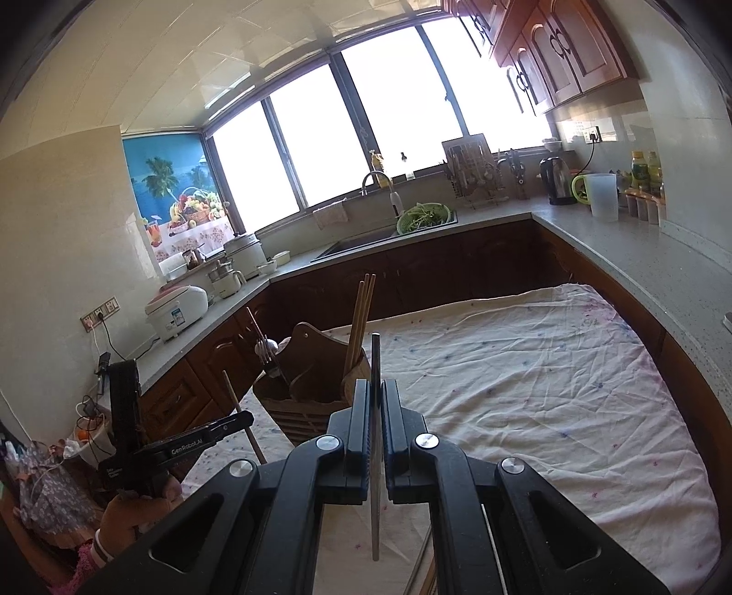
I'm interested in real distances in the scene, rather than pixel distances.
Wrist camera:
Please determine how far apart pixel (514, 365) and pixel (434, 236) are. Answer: about 93 cm
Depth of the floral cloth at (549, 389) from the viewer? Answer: about 33 cm
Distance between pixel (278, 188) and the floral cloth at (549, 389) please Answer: about 229 cm
